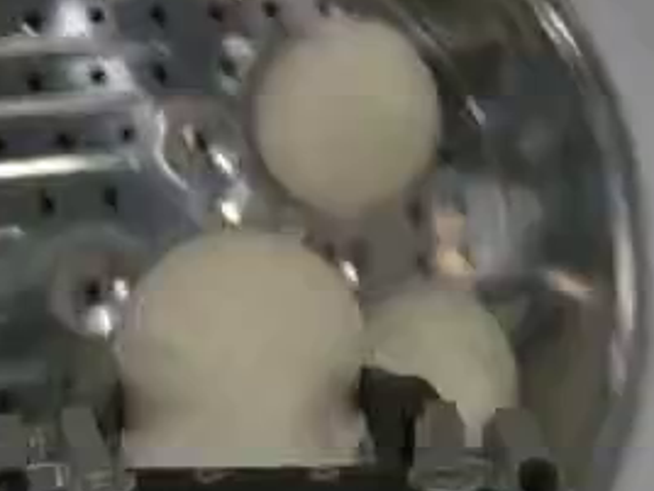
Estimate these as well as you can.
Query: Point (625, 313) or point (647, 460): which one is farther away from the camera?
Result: point (647, 460)
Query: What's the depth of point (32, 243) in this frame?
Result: 28.2 centimeters
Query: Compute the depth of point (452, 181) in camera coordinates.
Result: 36.3 centimeters
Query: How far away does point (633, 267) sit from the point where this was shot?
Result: 31.4 centimeters
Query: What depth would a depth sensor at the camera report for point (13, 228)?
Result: 27.9 centimeters
